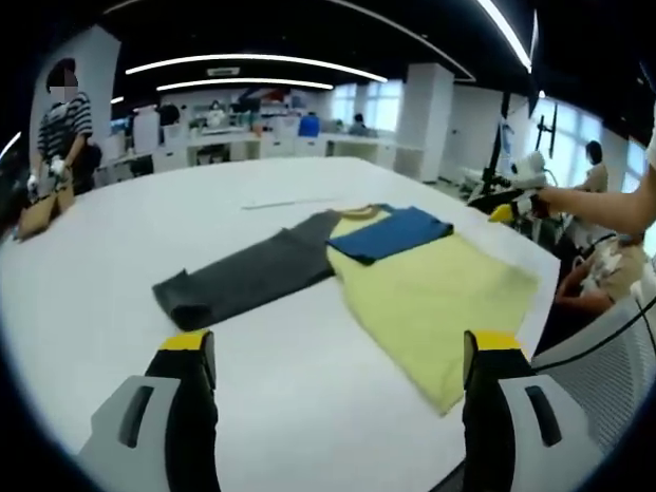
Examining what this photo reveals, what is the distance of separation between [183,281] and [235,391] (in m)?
0.18

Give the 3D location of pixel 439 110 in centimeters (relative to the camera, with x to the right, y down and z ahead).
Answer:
(214.3, -262.3, 335.6)

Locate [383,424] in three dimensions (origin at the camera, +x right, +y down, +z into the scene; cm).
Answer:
(4.5, 15.3, 14.1)

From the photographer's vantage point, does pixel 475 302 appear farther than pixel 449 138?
No

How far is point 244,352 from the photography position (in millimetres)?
197

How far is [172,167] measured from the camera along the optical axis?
174.3 cm

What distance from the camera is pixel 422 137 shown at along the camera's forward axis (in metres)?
3.62

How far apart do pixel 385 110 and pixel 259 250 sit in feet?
17.77

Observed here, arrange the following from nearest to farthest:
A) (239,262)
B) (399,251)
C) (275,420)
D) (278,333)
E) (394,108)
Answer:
(275,420) < (278,333) < (239,262) < (399,251) < (394,108)

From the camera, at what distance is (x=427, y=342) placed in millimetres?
219

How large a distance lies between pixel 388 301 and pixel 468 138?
193.93 inches

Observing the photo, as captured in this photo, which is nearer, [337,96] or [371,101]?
[371,101]

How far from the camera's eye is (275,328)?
22.9 cm

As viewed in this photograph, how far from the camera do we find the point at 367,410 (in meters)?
0.15

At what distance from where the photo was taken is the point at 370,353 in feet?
0.69

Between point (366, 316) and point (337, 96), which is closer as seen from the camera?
point (366, 316)

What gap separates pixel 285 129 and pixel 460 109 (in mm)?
3890

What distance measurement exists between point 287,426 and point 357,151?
3.49 metres

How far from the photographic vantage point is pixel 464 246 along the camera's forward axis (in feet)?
1.38

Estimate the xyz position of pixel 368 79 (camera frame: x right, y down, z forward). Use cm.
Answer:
(99.9, -432.7, 459.8)

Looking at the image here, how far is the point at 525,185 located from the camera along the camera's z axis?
0.930ft

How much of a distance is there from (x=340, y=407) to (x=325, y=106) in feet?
21.23

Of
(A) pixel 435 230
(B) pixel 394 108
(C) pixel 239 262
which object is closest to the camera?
(C) pixel 239 262
